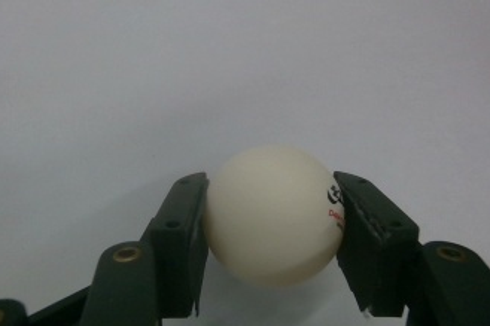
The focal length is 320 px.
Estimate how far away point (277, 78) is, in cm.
18.3
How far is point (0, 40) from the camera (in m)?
0.170
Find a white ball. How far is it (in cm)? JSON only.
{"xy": [271, 218], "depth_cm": 6.9}
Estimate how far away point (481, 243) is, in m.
0.143
